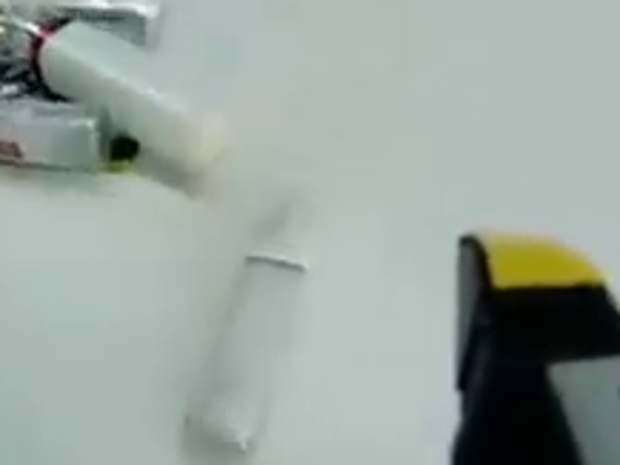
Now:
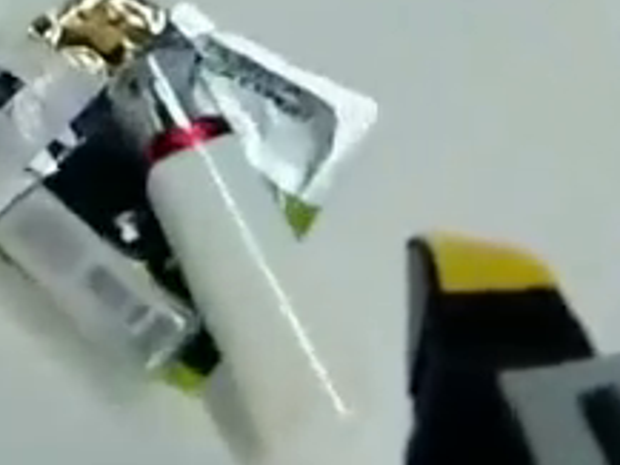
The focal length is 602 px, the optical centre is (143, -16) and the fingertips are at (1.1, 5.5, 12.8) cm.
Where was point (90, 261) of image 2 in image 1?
[28, 108]
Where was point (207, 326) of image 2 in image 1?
[113, 121]
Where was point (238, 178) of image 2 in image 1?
[93, 36]
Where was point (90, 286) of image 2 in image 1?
[35, 117]
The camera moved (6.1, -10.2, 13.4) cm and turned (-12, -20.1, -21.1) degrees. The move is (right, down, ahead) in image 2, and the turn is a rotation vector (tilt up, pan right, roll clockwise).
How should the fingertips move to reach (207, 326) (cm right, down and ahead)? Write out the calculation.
In image 1: (113, 121)
Lens distortion: too large to triangulate
Depth by eye ~ 18.5 cm
Right of the camera ~ 2.2 cm
Down from the camera ~ 12.0 cm
From the fingertips = (right, down, depth) - fingertips = (2.2, 12.0, 18.5) - (1.1, 5.5, 12.8) = (1.1, 6.5, 5.7) cm
Is that point where the fingertips would close? no
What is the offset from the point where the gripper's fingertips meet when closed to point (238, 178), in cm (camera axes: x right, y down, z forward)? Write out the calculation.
In image 1: (93, 36)
Lens distortion: small
With the camera's turn undone = (93, 36) rotated by (12, 20.1, 21.1) degrees = (312, -72)
Parallax in y = -72 - 178 = -250 px
Pixels from centre = -72 - (-16) = -56 px
Depth = (focal length * move down - pixels from centre * move ahead) / parallax = (602 * (-10.2) - (-56) * 13.4) / (-250) = (-6140.4 - (-750.4)) / (-250) = -5390 / (-250) = 21.6 cm
Right of the camera ~ 3.6 cm
Down from the camera ~ 7.3 cm
From the fingertips = (right, down, depth) - fingertips = (3.6, 7.3, 21.6) - (1.1, 5.5, 12.8) = (2.5, 1.8, 8.8) cm
Is that point where the fingertips would close? no
